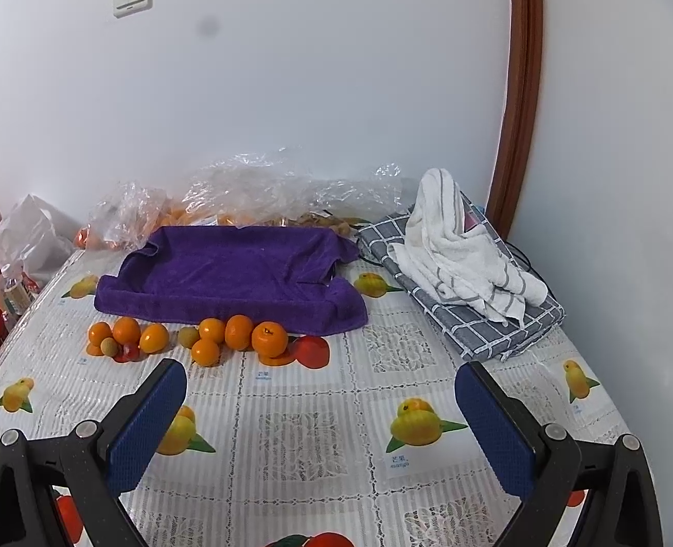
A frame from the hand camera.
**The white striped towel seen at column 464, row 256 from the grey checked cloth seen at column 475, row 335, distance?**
around 11.3 centimetres

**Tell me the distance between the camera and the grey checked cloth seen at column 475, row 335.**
around 35.8 centimetres

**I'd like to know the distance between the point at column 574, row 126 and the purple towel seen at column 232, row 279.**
around 66.7 centimetres

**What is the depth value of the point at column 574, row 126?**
around 42.3 centimetres

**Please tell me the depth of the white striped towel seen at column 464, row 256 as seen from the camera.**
around 41.3 centimetres

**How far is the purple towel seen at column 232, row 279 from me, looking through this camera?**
around 46.5 centimetres

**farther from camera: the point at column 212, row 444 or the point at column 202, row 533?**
the point at column 212, row 444

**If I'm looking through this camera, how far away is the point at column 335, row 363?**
around 35.3 centimetres

